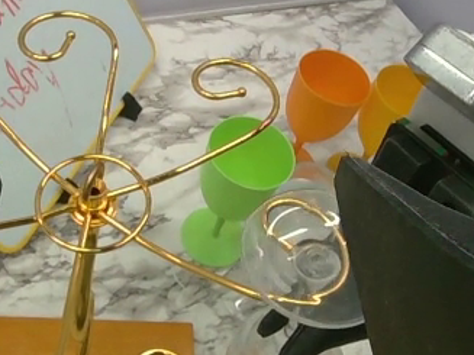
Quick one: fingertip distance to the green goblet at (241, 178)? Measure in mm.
About 401 millimeters.

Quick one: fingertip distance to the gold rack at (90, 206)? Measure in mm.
About 145 millimeters.

